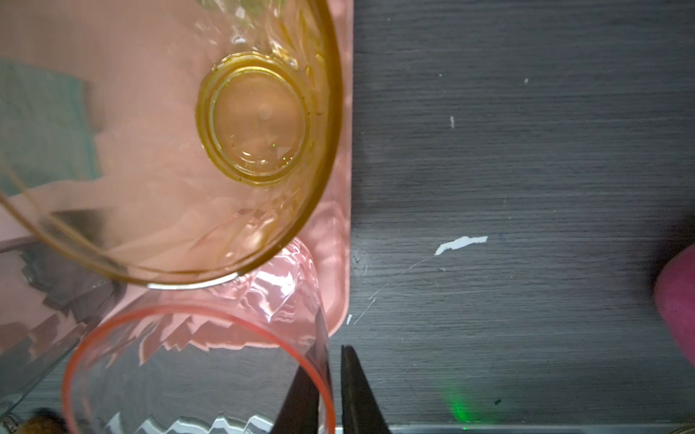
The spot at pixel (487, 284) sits 16.7 centimetres from the camera.
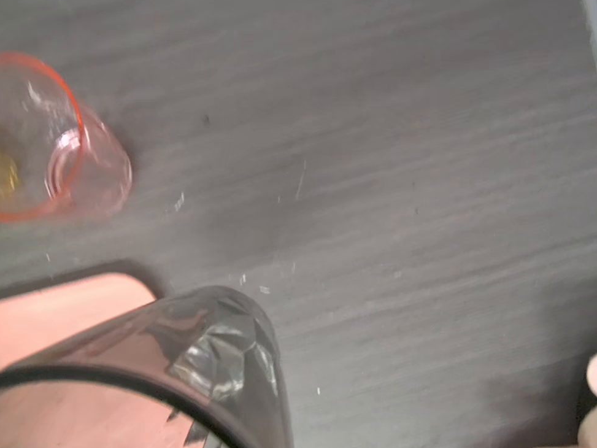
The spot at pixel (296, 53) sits 32.7 centimetres from the camera.
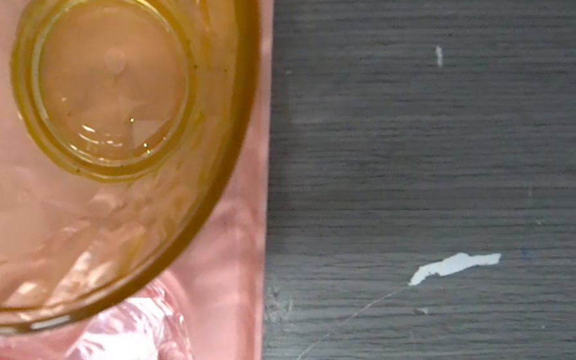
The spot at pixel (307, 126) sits 15.8 centimetres from the camera.
